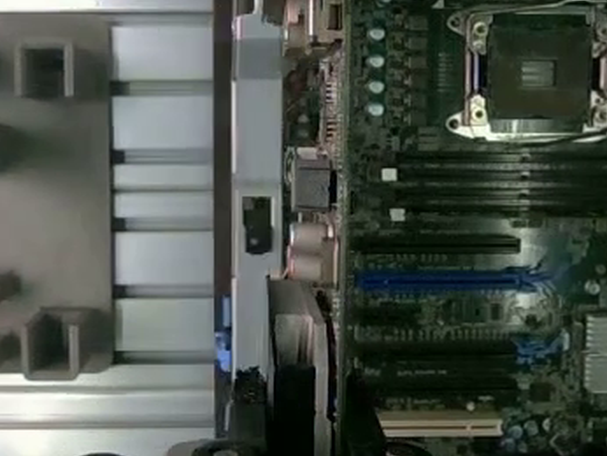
<question>In the actual world, the spot at pixel (104, 328) is how far from the gpu at pixel (302, 437)?</question>
<answer>29.7 cm.</answer>
<question>what depth is the gpu at pixel (302, 437) at</question>
<answer>13.2 cm.</answer>
<question>Could you estimate how far the spot at pixel (90, 423) is from the camera?</question>
<answer>41.5 cm.</answer>
